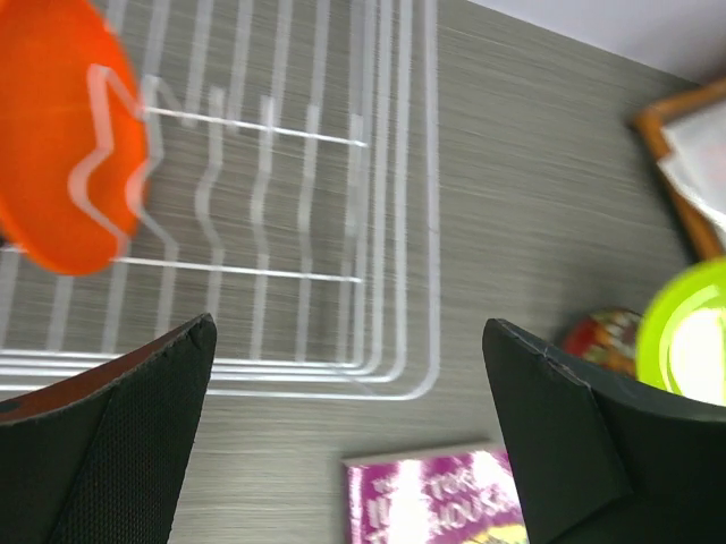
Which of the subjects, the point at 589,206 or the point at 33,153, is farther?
the point at 589,206

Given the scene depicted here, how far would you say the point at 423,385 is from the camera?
0.35 m

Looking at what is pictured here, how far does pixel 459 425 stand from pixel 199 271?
0.765ft

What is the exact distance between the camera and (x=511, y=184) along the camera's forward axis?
41.5cm

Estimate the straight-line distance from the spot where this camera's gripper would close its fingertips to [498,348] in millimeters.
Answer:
47

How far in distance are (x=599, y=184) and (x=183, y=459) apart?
1.504ft

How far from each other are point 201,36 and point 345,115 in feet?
0.42

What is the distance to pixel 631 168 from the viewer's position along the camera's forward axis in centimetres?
46.5

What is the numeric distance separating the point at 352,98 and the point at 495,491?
1.095 ft

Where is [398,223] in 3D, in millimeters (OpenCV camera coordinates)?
(29, -42, 373)

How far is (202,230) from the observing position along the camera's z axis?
32.4 centimetres

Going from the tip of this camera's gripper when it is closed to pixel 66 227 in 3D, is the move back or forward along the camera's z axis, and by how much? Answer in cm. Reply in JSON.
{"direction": "forward", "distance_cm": 9.4}

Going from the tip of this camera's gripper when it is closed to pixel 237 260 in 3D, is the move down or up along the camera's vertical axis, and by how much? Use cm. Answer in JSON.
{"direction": "up", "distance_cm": 2.9}

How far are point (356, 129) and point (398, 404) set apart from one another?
22.8cm

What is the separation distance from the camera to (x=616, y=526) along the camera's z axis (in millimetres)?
79

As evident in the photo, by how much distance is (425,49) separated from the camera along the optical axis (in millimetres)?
415

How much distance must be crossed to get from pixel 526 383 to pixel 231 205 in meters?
0.27

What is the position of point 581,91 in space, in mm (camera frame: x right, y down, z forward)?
(228, -193, 464)

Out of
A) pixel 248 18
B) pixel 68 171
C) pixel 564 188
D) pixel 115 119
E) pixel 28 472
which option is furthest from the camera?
pixel 564 188

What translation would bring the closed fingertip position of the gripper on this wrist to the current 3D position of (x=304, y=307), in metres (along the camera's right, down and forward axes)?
(-0.041, 0.007, 0.186)

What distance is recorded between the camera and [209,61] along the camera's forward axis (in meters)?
0.35

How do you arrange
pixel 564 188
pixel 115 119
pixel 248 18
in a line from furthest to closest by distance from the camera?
pixel 564 188
pixel 248 18
pixel 115 119

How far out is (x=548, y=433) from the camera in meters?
0.10

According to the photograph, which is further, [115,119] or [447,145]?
[447,145]

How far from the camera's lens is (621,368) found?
39.3 cm

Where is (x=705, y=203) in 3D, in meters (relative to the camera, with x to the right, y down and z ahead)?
(0.336, -0.070, 0.434)

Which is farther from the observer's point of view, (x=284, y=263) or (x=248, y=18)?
(x=248, y=18)
